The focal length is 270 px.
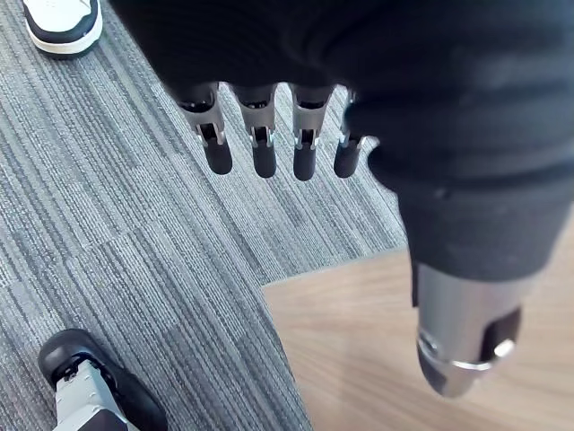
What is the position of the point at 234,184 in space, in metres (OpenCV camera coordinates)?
(-0.112, -0.071, 0.498)

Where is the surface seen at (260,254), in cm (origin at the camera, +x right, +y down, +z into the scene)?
(-6.2, 5.6, 48.1)

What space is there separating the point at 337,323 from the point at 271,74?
0.23m

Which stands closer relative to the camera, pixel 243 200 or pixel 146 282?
pixel 146 282

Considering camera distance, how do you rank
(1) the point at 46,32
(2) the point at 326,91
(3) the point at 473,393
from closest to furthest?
(2) the point at 326,91 < (3) the point at 473,393 < (1) the point at 46,32

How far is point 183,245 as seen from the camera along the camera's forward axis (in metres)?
0.43

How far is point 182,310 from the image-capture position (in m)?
0.41

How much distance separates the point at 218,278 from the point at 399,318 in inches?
12.73

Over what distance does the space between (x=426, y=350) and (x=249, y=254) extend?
41.9cm

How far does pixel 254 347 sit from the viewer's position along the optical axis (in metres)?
0.43

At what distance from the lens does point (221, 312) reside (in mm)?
428

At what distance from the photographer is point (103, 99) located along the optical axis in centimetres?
43.8

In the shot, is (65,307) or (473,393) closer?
(473,393)

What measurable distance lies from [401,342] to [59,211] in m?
0.45

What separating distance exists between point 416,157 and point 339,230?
1.735 ft

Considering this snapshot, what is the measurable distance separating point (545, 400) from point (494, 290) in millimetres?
122

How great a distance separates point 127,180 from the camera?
425 millimetres

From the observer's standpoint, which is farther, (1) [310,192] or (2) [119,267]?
(1) [310,192]

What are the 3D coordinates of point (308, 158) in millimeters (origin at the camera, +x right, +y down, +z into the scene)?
(8, -41, 171)

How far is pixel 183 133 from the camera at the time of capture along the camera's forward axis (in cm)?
48.2

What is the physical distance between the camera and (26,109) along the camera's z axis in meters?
0.39

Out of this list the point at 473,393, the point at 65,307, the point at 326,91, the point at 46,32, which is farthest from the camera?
the point at 46,32

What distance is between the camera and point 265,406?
1.378ft
